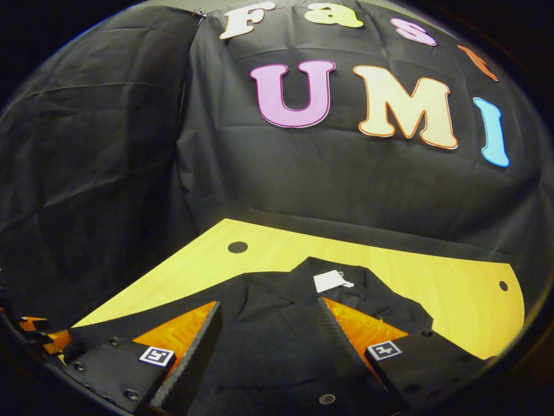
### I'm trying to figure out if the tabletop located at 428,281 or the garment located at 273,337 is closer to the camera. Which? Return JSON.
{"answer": "garment"}

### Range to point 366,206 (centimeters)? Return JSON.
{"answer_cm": 64.4}

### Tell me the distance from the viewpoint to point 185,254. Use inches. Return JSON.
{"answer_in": 18.2}

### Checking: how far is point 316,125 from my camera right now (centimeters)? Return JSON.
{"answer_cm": 61.9}

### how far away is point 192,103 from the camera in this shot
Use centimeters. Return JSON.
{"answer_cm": 73.0}

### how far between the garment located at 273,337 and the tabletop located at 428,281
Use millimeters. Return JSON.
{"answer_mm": 355}

